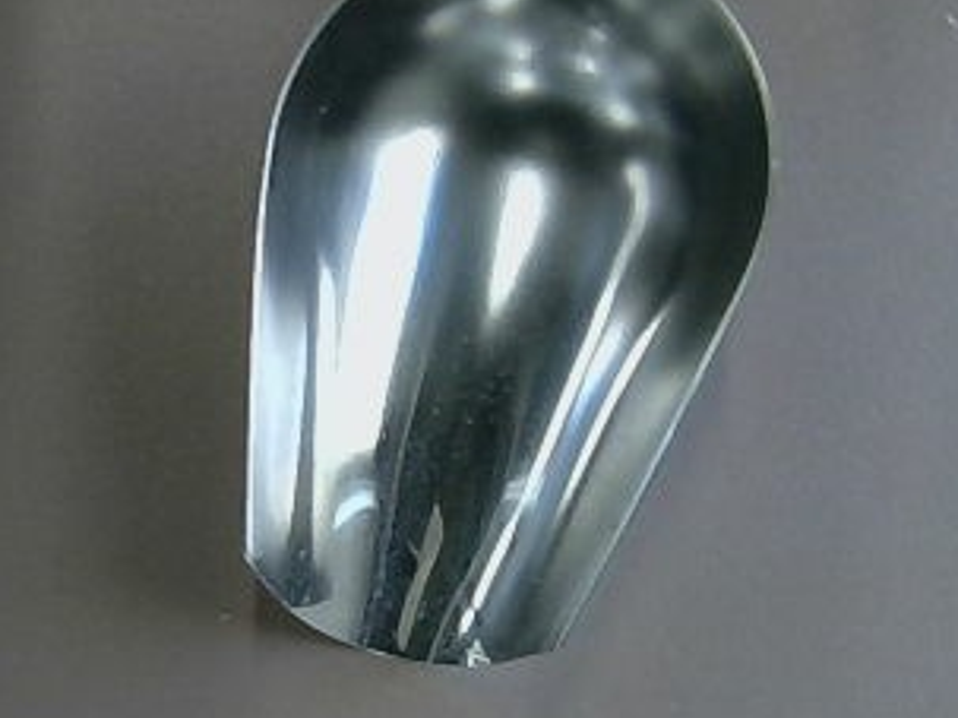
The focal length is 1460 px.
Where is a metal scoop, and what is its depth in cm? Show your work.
Location: (523, 150)
Opposite edges: (265, 205), (748, 265)
Size in pixels = sqrt((748 - 265)^2 + (265 - 205)^2) = 487 px
True size ≈ 9.4 cm
Depth = focal length * true size / size in pixels = 1460 * 9.4 / 487 = 28.2 cm
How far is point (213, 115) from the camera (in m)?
0.326
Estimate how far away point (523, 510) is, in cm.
29.5
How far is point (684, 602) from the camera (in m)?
0.315
